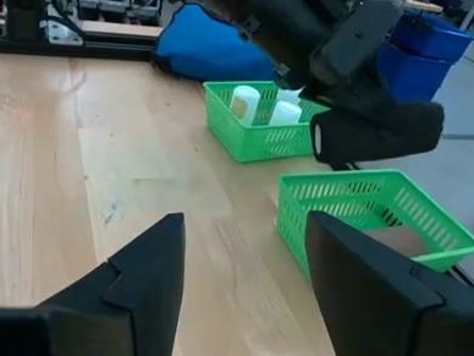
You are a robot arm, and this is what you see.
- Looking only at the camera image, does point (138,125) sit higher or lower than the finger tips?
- higher
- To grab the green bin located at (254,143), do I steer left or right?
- right
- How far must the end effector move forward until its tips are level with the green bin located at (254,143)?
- 33.3 centimetres
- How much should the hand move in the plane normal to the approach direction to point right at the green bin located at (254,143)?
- right 4.4 centimetres and down 8.6 centimetres
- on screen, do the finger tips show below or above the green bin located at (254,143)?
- below
